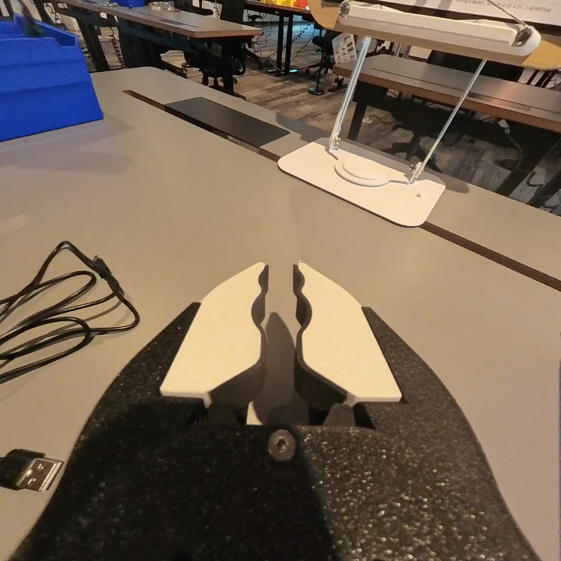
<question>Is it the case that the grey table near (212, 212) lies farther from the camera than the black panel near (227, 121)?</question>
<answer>No.</answer>
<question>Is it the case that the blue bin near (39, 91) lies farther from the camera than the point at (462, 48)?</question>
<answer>Yes.</answer>
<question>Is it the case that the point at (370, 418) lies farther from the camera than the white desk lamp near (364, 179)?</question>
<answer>No.</answer>
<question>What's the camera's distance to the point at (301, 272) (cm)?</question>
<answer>11.5 centimetres.</answer>
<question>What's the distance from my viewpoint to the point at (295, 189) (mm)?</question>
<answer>325 millimetres.</answer>
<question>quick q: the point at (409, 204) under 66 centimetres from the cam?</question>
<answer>Yes.</answer>
